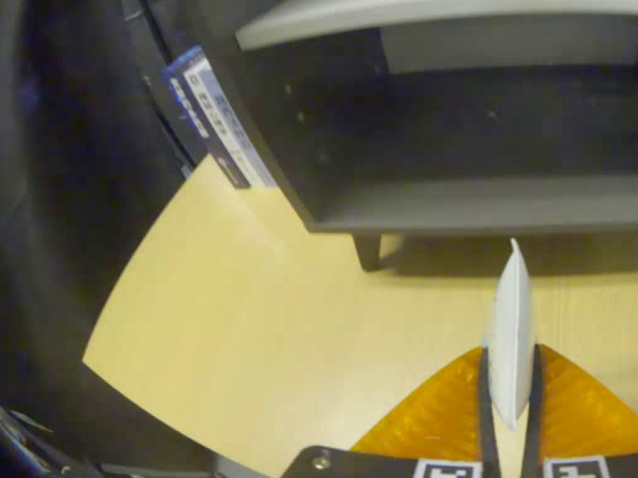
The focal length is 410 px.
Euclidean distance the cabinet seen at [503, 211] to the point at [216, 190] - 20.4 inches
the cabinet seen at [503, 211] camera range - 11.7 inches
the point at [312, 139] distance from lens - 14.2 inches
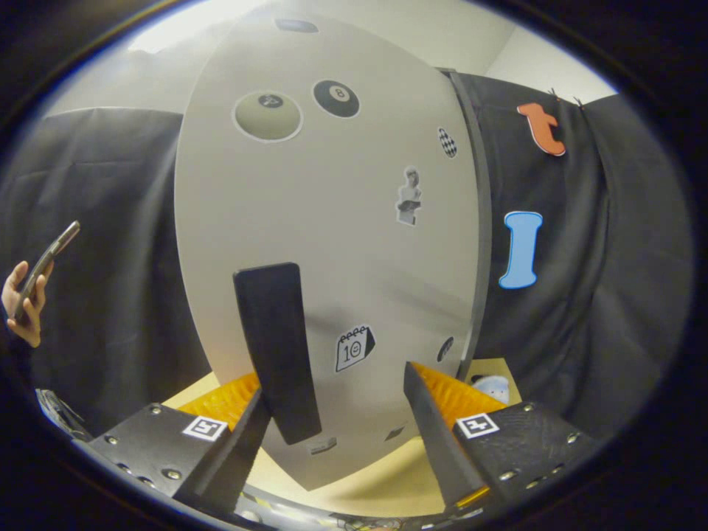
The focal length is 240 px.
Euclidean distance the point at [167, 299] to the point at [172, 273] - 4.3 inches
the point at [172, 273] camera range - 27.8 inches
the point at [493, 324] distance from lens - 28.0 inches
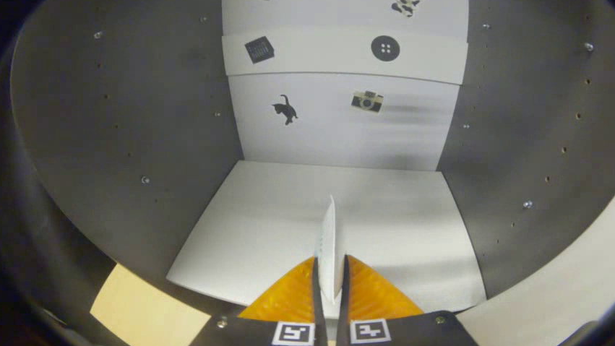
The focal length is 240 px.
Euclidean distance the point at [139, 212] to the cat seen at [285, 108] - 10.2 inches
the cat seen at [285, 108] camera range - 13.7 inches
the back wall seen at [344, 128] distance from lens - 13.8 inches
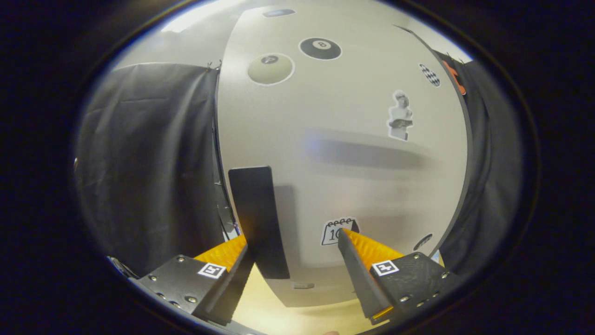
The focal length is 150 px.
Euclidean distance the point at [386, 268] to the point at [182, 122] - 30.6 inches
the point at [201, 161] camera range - 25.8 inches
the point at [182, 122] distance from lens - 18.9 inches
